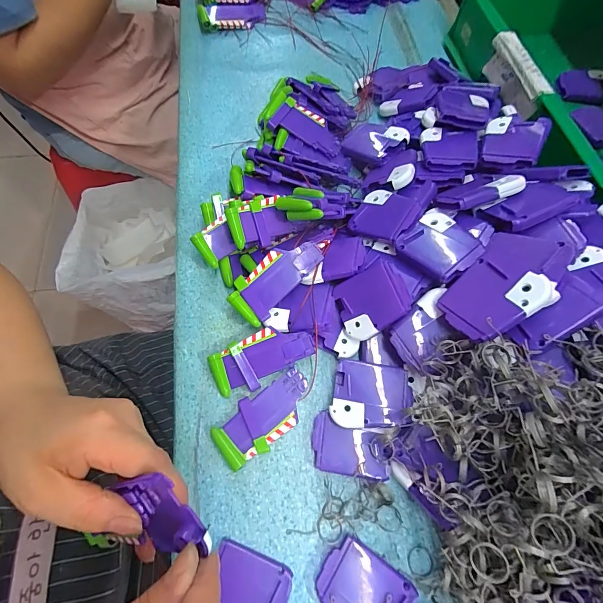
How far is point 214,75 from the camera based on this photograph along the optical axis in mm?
453

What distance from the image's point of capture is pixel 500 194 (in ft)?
0.983

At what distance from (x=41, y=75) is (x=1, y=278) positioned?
1.220 ft

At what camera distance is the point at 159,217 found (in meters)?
0.816

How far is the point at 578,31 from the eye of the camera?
1.800ft

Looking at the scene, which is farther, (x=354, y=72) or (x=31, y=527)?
(x=354, y=72)

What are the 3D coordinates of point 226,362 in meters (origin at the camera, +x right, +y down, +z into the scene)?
(-0.067, 0.053, 0.306)

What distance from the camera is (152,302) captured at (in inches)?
28.53

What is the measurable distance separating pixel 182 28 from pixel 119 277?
44.5 centimetres

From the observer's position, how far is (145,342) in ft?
1.582

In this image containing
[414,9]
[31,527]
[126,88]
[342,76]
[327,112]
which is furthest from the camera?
[126,88]

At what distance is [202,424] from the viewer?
0.298 meters

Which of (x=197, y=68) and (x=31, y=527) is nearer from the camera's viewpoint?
(x=31, y=527)

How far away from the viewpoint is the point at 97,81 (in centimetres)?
56.6

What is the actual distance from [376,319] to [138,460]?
199 mm

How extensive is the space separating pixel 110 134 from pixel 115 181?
15.5 centimetres

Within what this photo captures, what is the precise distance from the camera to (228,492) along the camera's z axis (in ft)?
0.927

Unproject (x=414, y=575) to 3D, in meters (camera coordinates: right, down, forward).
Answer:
(0.080, 0.197, 0.274)

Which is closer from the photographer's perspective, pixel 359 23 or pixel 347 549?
pixel 347 549

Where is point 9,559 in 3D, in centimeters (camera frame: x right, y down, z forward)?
(-18.6, 16.2, 21.9)

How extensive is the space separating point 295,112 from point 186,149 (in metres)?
0.137

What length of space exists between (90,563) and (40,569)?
3.3cm

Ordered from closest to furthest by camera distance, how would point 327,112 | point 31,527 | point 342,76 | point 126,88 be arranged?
point 31,527
point 327,112
point 342,76
point 126,88
